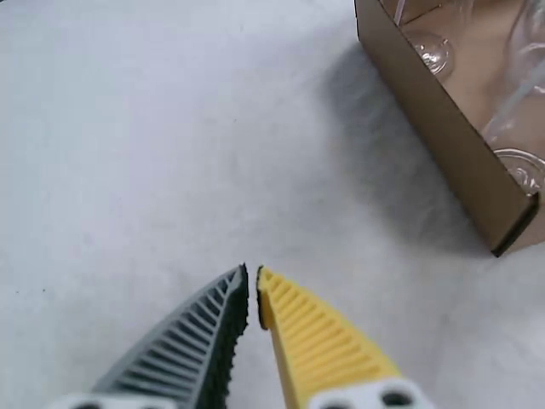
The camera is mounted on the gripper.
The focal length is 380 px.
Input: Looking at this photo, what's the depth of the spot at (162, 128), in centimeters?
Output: Around 24.3 cm.
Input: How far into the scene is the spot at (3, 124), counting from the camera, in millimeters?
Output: 276 mm, roughly.
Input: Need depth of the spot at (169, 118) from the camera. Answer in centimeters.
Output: Its depth is about 24.5 cm.
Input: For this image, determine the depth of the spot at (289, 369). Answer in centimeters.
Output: It's roughly 8.9 cm from the lens.
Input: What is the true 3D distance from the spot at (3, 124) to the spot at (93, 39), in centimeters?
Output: Best guess: 9.2 cm.
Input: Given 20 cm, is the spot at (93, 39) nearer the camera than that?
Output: No.
